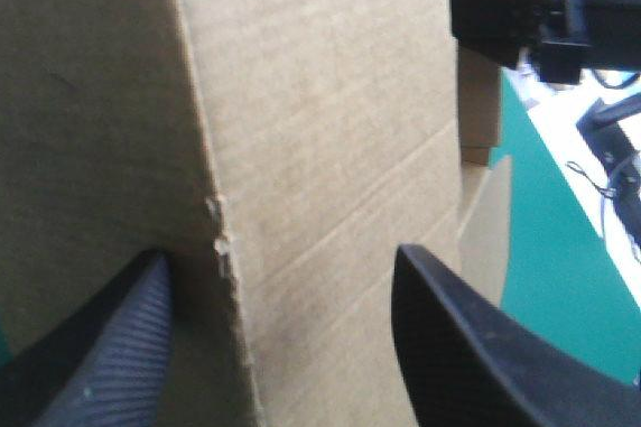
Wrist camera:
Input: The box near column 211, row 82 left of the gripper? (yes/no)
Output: yes
